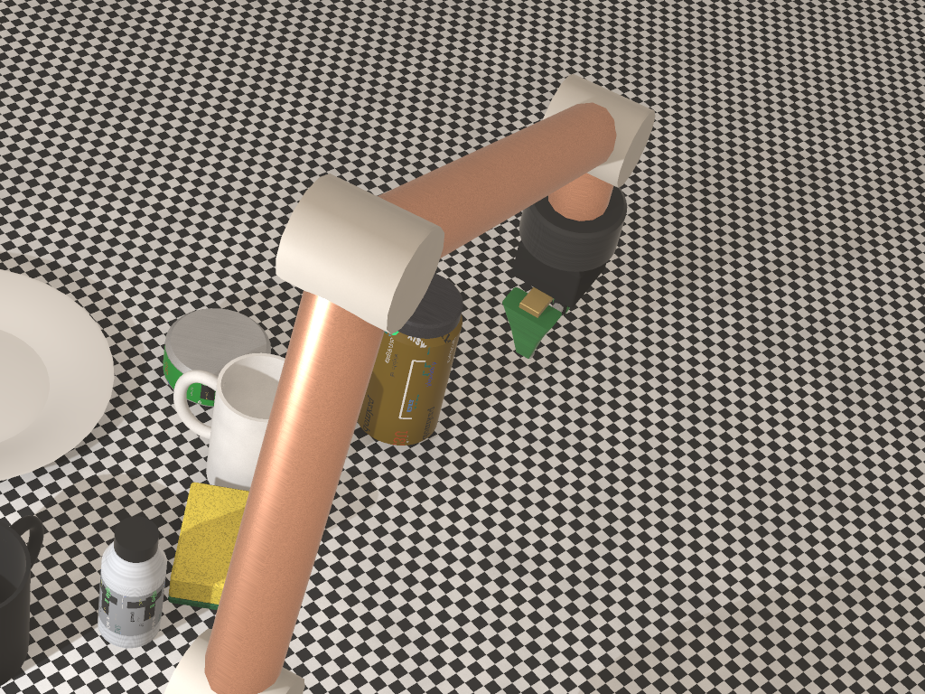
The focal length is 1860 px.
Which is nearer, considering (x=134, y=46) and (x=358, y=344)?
(x=358, y=344)

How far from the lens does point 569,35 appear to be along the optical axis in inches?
76.34

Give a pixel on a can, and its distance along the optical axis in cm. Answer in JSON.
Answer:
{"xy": [210, 346], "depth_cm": 149.0}

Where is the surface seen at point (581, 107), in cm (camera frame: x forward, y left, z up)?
(126.7, -8.1, 16.3)

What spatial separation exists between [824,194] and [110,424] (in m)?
0.761

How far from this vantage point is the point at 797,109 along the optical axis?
1.919 meters

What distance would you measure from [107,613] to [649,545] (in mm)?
434

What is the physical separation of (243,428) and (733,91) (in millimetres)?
778

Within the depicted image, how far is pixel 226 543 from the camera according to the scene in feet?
4.467

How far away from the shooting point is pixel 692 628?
1422 mm

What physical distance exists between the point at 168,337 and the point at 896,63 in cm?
92.6

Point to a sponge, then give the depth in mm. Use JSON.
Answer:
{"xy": [206, 545], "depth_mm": 1357}

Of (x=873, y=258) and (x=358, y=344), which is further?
(x=873, y=258)

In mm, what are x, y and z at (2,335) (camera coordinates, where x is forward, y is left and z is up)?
(1500, 371, 9)

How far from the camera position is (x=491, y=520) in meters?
1.462

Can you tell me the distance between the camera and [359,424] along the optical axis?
4.918ft

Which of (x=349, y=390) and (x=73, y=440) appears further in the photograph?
(x=73, y=440)

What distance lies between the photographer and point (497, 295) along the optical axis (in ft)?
5.390

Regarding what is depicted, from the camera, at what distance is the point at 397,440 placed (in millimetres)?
1487
